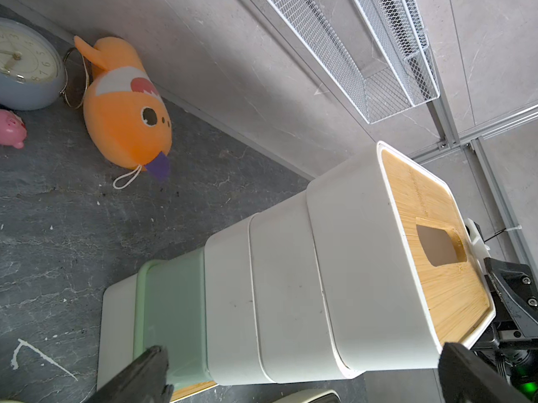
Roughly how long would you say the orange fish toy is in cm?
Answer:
18.6 cm
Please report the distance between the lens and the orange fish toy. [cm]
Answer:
34.0 cm
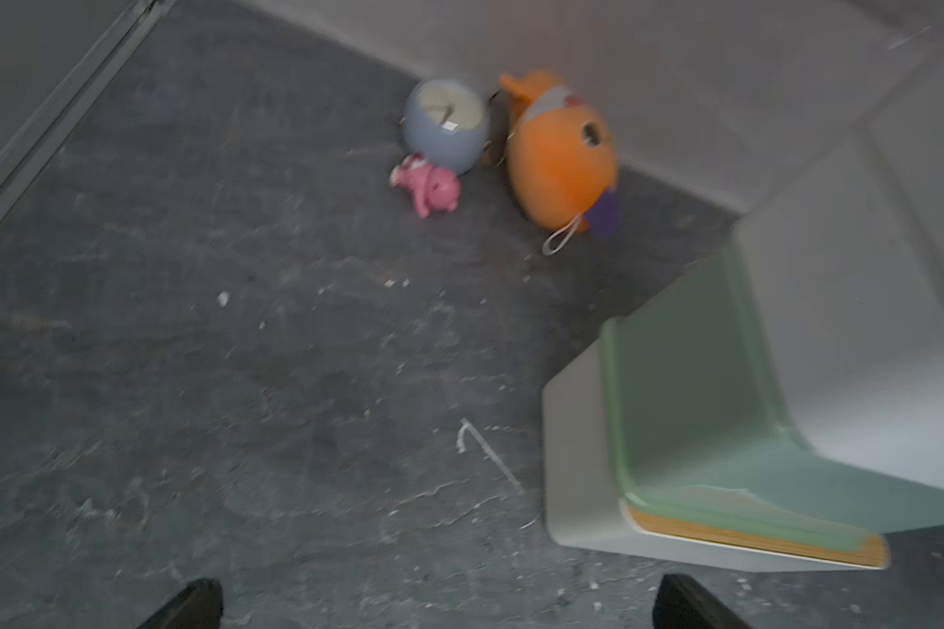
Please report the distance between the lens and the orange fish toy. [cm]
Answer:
38.7 cm
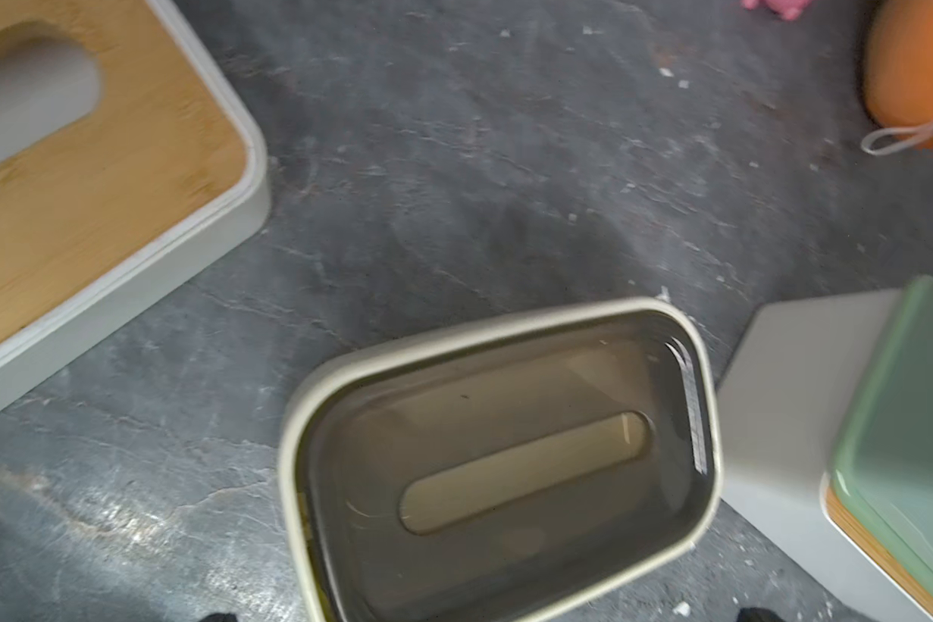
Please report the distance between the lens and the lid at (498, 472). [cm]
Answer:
21.5 cm
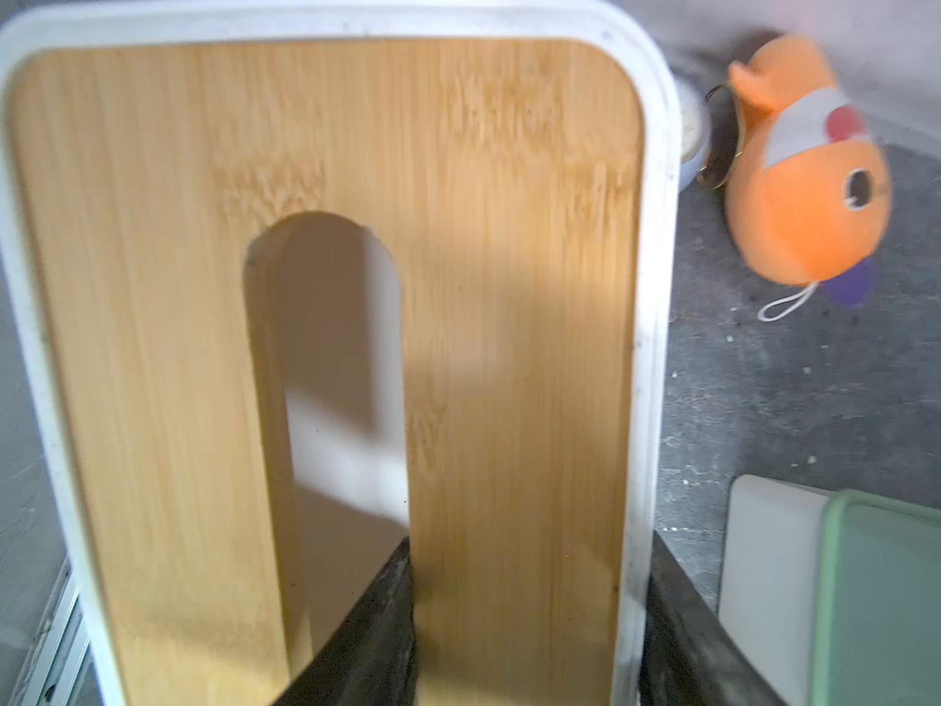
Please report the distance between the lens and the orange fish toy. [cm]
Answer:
25.3 cm
